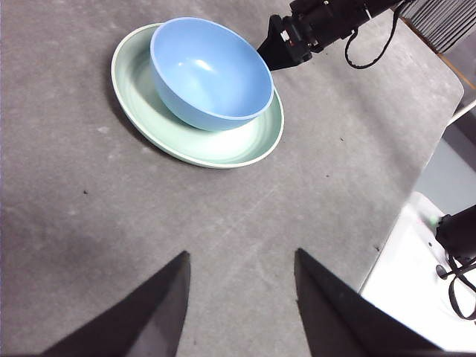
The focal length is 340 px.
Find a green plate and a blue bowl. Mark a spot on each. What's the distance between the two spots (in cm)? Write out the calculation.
Green plate: pixel (240, 146), depth ≈ 39.0 cm
Blue bowl: pixel (213, 81), depth ≈ 41.4 cm
Gap across the image ≈ 8.9 cm
Depth gap = 41.4 − 39.0 = 2.4 cm
Total distance = √(gap across the image² + depth gap²) = √(8.9² + 2.4²) = 9.2 cm
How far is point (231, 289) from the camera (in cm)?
30.8
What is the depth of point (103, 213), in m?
0.29
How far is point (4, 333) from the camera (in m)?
0.22
